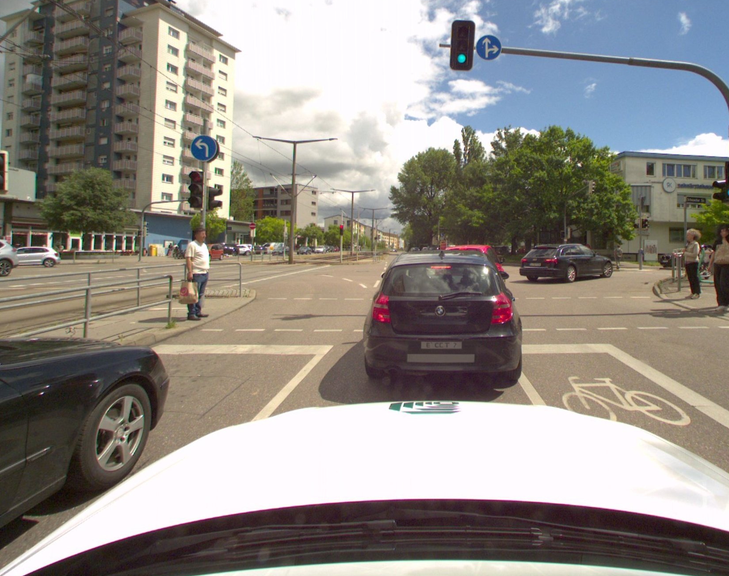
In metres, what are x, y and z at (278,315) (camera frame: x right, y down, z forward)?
(-1.77, 0.54, 9.51)

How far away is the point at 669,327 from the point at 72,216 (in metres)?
50.5

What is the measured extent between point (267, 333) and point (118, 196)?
1933 inches

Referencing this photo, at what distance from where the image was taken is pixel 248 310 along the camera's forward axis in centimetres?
1012

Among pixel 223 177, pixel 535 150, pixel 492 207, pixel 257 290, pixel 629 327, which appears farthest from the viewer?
pixel 223 177

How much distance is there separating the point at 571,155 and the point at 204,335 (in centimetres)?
3766

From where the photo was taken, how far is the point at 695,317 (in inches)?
300

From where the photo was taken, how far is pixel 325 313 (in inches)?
374

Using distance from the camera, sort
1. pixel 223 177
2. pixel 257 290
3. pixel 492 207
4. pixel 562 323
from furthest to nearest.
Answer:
1. pixel 223 177
2. pixel 492 207
3. pixel 257 290
4. pixel 562 323

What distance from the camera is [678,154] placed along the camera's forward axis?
3751 cm

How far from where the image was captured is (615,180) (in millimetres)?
34829

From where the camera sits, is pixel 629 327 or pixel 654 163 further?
pixel 654 163

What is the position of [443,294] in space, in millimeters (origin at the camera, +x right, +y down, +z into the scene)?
(809, 60, 4275)

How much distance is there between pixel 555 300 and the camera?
1038 centimetres

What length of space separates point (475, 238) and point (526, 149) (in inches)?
454

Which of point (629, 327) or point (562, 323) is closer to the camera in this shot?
point (629, 327)

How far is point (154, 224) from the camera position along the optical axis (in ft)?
203

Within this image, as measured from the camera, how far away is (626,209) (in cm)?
3275

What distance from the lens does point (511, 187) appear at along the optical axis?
36.0 m

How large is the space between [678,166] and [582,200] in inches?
635

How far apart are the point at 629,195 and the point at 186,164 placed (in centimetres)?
6338

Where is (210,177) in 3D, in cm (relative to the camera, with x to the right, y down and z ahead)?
(-2509, -1817, 7312)

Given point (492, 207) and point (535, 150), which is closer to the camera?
point (535, 150)
